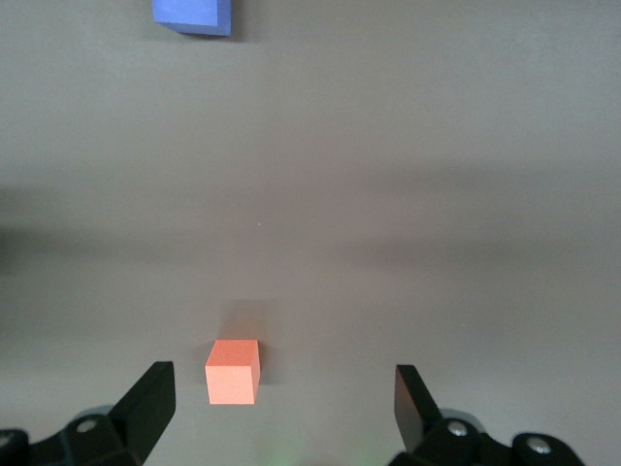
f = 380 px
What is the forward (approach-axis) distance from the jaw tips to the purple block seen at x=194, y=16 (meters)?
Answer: Around 0.212 m.
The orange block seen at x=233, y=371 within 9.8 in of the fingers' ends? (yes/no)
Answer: No.
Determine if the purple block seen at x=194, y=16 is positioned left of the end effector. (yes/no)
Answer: Yes.
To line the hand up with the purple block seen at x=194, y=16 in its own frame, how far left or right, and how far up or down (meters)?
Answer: Left: 0.097 m; up: 0.239 m.
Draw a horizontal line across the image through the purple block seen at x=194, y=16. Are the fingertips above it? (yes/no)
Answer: No.
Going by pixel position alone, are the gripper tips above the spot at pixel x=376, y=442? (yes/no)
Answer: Yes.
